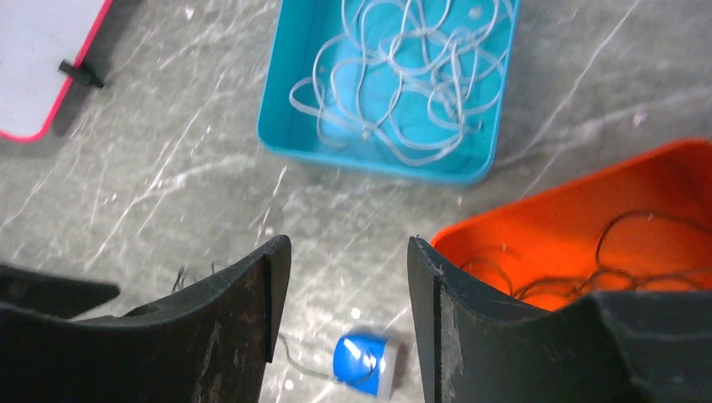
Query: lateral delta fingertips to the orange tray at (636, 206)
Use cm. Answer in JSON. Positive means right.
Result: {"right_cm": 20.2}
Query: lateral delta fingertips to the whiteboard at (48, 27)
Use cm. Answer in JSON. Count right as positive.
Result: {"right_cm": -32.8}
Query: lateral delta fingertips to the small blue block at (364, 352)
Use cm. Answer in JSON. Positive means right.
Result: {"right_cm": 0.7}
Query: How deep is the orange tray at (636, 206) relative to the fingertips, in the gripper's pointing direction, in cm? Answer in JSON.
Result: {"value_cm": 8.2}
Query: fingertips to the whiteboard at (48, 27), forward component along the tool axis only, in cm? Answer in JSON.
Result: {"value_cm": 30.2}
